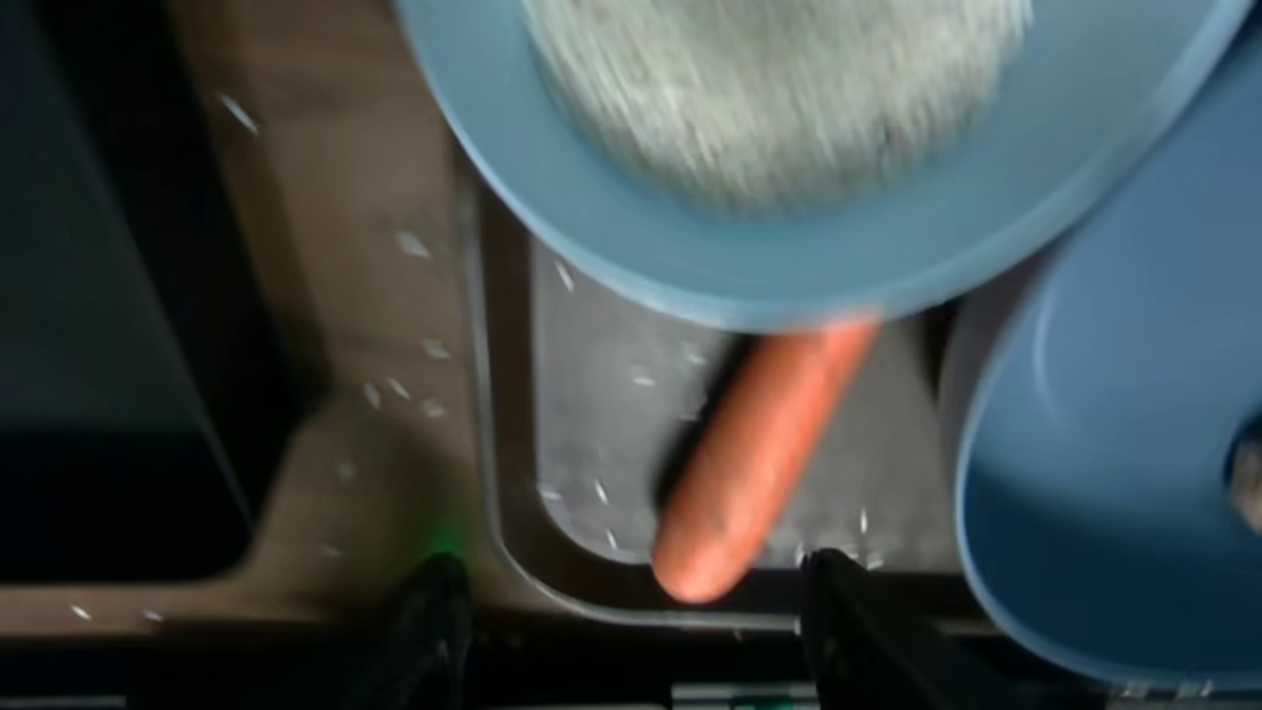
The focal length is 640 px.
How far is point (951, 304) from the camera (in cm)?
16.9
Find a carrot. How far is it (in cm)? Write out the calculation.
Location: (756, 446)
Endpoints: (712, 425), (801, 472)
Size in pixels = sqrt((801 - 712)^2 + (472 - 425)^2) = 101 px
True size: about 2.7 cm
Depth = focal length * true size / size in pixels = 640 * 2.7 / 101 = 17.1 cm
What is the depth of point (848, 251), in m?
0.135
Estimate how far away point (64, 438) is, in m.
0.185
